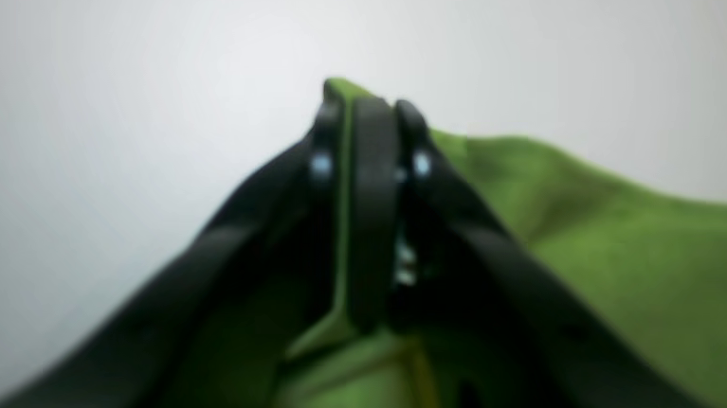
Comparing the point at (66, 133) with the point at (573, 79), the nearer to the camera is the point at (66, 133).
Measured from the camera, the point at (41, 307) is 115 mm away.
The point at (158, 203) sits 123 mm from the camera.
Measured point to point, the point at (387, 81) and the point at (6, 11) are 100 mm apart.
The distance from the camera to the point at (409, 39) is 141 mm.
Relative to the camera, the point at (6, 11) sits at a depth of 127 mm.
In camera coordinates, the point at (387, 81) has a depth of 138 mm.
